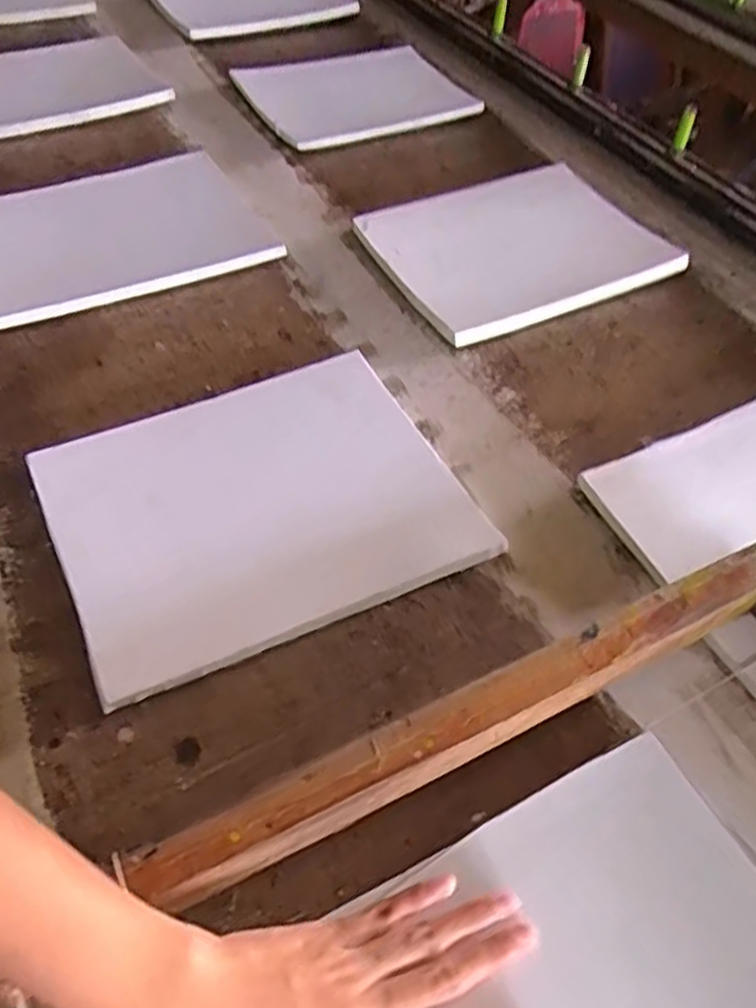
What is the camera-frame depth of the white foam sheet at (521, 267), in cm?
74.6
